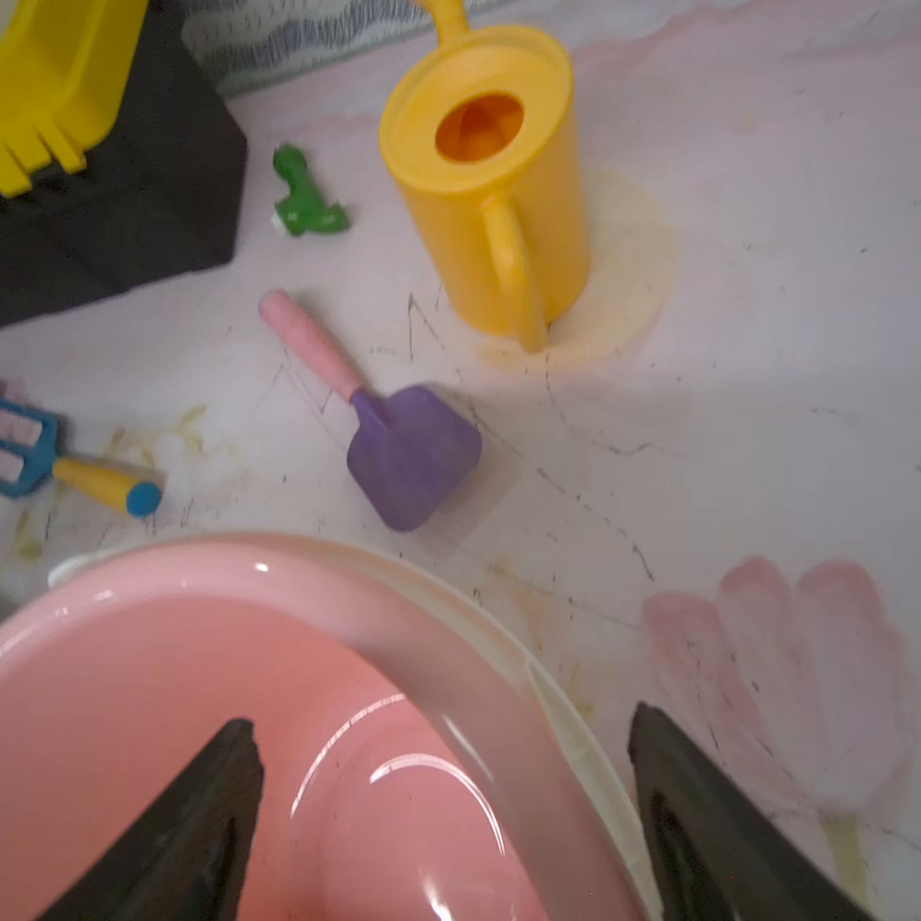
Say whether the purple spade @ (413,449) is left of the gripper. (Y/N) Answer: Y
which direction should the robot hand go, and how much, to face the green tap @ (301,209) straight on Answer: left: 112 millimetres, up: 65 millimetres
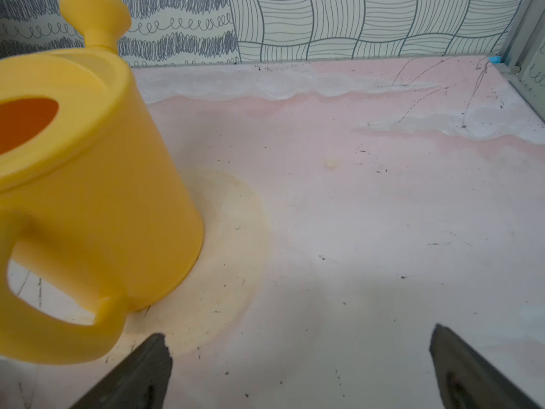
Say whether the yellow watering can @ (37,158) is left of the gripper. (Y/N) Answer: Y
